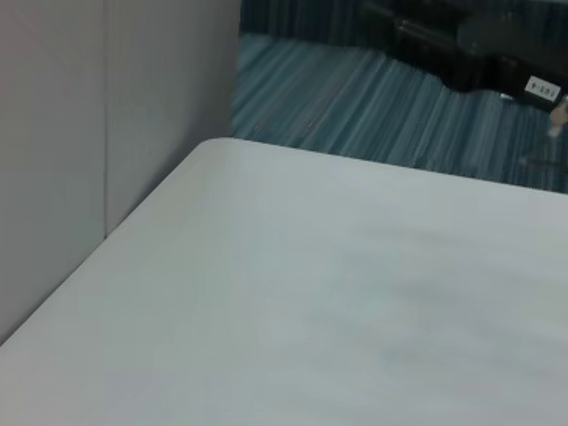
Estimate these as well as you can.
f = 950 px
### Estimate depth: the point at (83, 358). Use m.
0.576

### Estimate depth: the point at (64, 156). Use m.
0.623

### Estimate depth: the point at (565, 19). Use m.
2.603

### Estimate depth: the point at (345, 253). Use m.
0.718

### Estimate depth: the point at (173, 31). Use m.
0.777

